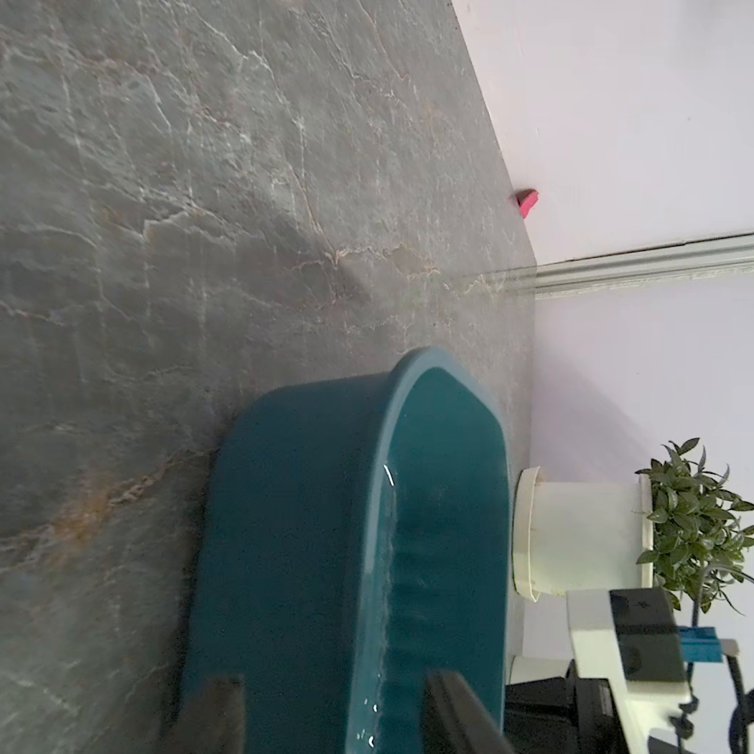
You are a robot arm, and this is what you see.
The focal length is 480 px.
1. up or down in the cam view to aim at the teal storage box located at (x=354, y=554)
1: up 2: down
1
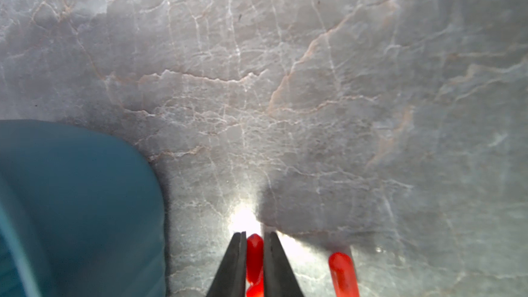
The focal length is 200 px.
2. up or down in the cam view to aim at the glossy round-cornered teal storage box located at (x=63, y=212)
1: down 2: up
2
